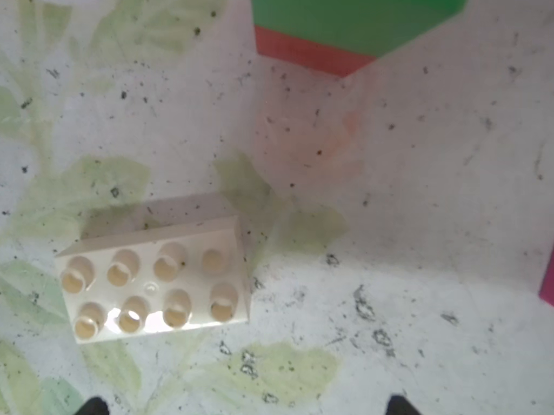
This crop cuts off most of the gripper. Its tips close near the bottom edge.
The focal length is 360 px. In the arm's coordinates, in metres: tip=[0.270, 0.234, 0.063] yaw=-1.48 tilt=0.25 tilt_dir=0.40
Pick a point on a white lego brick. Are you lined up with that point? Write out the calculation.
White lego brick: at (163, 280)
Going straight down, the gripper lands at: (257, 310)
Gap right in the image ≈ -0.030 m
Gap up in the image ≈ 0.021 m
Image right, in the arm's axes = (cos(yaw), sin(yaw)) = (cos(-1.48), sin(-1.48)) = (0.091, -0.996)
Image up, in the arm's axes = (-sin(yaw), cos(yaw)) = (0.996, 0.091)
Move = gap right * image right + gap up * image up = -0.030 * (0.091, -0.996) + 0.021 * (0.996, 0.091) = (0.018, 0.032) m
Target = tip + move = (0.270, 0.234) + (0.018, 0.032) = (0.288, 0.266) m
Distance to move = sqrt(0.018^2 + 0.032^2) = 0.037 m
Lined up (within 0.02 m)? 0.037 >= 0.02, so no
